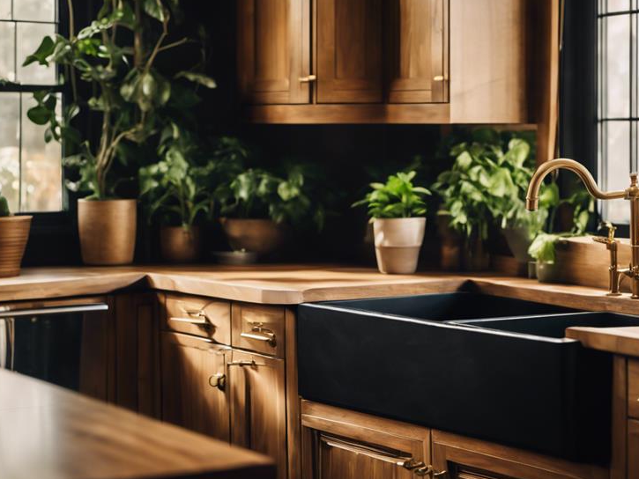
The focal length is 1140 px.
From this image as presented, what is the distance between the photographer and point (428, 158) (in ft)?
13.8

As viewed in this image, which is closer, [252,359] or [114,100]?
[252,359]

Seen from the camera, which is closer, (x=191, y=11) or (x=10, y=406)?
(x=10, y=406)

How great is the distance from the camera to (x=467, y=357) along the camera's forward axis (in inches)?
112

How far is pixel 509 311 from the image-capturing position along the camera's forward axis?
3.61 m

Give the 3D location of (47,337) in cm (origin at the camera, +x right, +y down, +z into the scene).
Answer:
(-89, 32, 375)

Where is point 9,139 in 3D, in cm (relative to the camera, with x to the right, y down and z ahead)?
(-115, -37, 428)

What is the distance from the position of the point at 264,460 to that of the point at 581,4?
2.85m

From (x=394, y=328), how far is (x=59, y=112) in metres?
1.94

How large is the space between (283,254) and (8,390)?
2.70 metres

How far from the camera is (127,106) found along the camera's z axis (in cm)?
435

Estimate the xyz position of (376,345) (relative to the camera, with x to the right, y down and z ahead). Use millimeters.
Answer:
(157, 292, 3128)

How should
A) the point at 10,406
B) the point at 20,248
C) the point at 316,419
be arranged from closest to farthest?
the point at 10,406 → the point at 316,419 → the point at 20,248

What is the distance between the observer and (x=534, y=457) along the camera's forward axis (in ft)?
8.98

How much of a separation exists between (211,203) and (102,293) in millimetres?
701

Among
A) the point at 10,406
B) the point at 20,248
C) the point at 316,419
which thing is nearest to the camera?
the point at 10,406

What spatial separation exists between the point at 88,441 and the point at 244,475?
0.24m

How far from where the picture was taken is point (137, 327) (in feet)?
12.9

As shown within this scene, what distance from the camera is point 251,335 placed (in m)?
3.55

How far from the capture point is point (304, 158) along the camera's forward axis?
4596 mm

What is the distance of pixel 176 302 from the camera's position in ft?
12.7

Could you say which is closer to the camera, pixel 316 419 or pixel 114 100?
pixel 316 419

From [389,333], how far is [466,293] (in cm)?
73
